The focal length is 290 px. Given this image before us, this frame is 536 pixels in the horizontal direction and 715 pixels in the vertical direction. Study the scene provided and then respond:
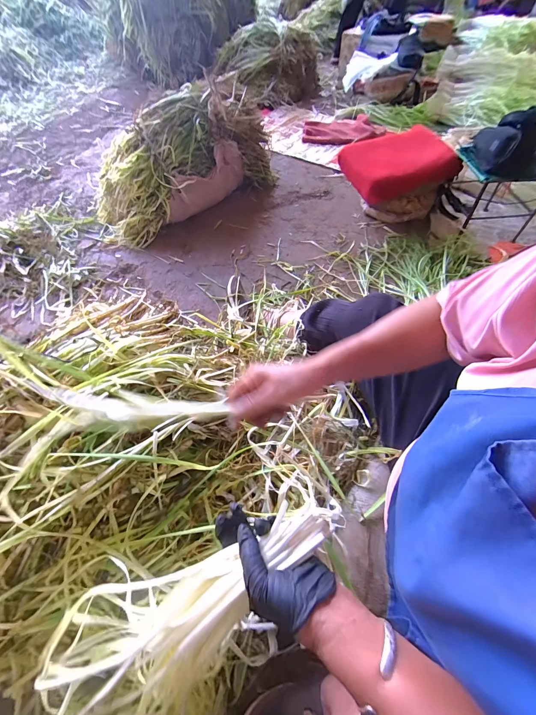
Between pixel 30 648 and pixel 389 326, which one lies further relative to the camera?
pixel 30 648

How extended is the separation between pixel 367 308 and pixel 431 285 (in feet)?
1.820

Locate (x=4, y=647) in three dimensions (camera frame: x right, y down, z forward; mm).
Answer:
(-420, 464, 465)

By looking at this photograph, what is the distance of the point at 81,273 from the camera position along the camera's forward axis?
3.662 ft

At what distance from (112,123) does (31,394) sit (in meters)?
2.332

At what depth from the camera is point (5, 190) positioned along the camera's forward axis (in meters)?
1.557

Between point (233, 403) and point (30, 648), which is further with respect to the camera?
point (30, 648)

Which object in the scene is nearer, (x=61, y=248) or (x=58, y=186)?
(x=61, y=248)

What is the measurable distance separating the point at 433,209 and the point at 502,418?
1322 millimetres

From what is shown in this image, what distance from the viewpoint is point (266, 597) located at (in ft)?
0.937

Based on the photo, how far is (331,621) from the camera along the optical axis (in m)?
0.269

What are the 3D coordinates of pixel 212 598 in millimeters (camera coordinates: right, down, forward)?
(-60, 262, 317)

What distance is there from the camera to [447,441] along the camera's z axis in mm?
251

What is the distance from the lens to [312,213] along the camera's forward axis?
128.2 centimetres

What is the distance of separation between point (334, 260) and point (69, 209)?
1.268 metres

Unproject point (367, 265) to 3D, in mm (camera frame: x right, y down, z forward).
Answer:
(369, -342, 1080)

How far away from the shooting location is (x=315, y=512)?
441mm

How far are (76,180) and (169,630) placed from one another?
1999 mm

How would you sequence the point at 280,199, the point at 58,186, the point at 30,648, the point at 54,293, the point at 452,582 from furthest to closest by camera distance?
1. the point at 58,186
2. the point at 280,199
3. the point at 54,293
4. the point at 30,648
5. the point at 452,582

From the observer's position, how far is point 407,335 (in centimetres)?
38.0

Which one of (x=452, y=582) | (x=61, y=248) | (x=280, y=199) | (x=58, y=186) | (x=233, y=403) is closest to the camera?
(x=452, y=582)

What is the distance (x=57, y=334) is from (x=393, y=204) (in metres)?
1.255

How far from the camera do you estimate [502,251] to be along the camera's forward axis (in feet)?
3.617
